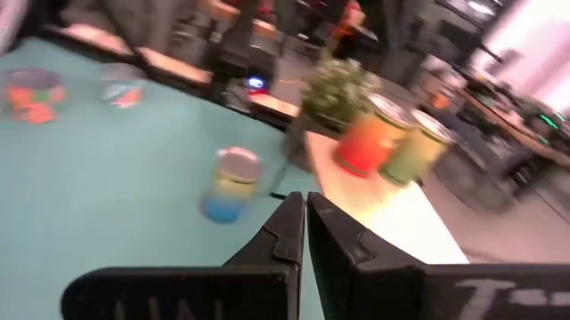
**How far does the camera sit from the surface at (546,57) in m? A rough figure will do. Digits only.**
3.5

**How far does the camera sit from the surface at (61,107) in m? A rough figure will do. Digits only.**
0.5

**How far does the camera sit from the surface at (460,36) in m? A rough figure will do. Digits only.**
4.0

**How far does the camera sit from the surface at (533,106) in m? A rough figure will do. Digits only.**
3.0

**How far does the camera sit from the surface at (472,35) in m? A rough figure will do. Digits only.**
3.9

